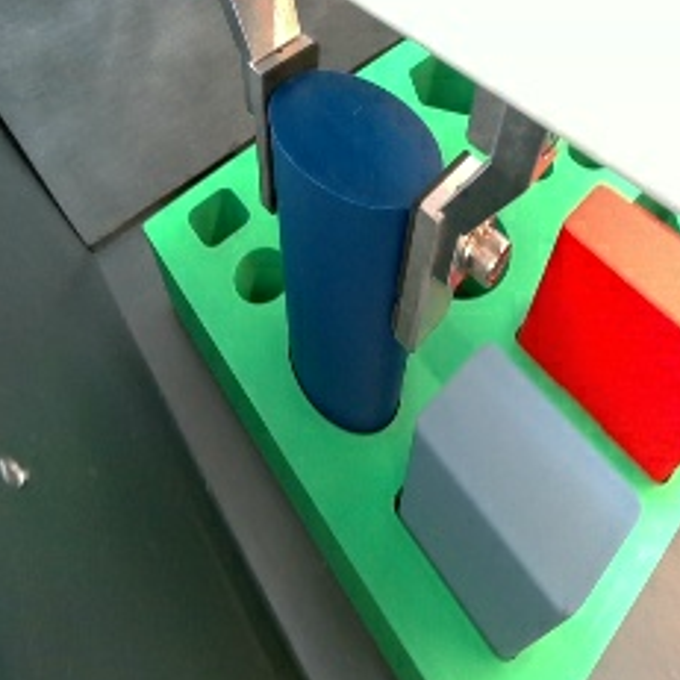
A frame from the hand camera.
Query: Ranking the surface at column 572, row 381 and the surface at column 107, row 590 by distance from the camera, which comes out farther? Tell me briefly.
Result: The surface at column 572, row 381 is further away.
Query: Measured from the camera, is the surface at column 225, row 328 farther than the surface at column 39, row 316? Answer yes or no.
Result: yes
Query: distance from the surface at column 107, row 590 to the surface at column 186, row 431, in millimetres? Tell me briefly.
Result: approx 135 mm
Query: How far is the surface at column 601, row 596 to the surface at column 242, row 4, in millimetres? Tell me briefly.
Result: Roughly 177 mm in a straight line.
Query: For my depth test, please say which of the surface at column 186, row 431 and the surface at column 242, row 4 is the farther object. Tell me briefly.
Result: Probably the surface at column 186, row 431.
